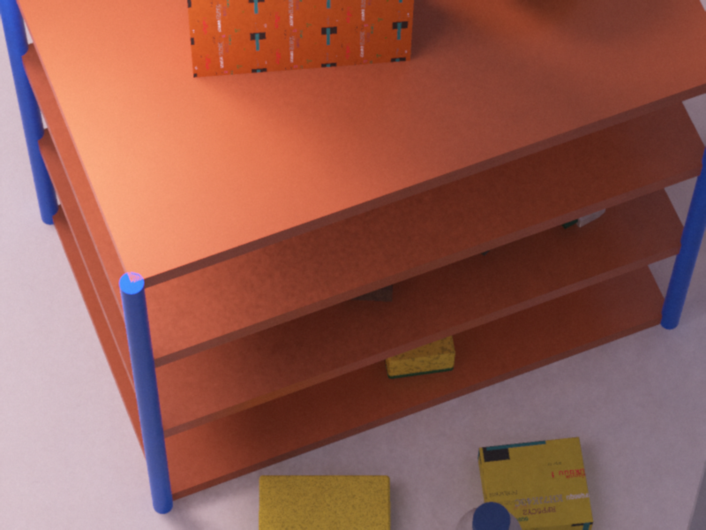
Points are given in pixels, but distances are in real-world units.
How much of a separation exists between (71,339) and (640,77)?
24.58 inches

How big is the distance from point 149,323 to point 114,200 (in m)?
0.144

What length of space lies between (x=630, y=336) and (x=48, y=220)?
52.1cm

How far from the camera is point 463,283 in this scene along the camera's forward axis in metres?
2.237

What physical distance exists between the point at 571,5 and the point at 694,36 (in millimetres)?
93

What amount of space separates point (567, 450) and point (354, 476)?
181 millimetres

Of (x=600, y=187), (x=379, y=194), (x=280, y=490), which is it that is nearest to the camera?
(x=379, y=194)

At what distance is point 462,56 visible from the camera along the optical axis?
2009 mm

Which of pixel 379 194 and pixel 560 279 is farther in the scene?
pixel 560 279

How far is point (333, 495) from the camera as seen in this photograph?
2.293m

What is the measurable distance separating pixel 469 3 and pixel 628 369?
18.62 inches

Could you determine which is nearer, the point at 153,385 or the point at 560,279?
the point at 153,385

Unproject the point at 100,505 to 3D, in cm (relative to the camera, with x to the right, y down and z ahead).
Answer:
(-21.3, 20.3, 231.5)

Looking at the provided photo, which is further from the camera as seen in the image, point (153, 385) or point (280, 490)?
point (280, 490)

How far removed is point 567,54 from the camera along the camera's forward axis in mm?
2011

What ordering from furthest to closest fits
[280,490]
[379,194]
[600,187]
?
[280,490] > [600,187] > [379,194]

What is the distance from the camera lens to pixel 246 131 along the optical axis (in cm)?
198.0

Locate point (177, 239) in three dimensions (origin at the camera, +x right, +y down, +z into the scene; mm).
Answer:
(-124, -18, 1941)

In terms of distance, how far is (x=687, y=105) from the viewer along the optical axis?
2491 mm

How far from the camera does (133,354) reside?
2.020m

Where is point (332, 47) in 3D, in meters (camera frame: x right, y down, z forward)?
(-0.015, -0.157, 1.978)

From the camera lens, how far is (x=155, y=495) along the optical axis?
7.470ft

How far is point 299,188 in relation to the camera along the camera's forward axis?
77.17 inches
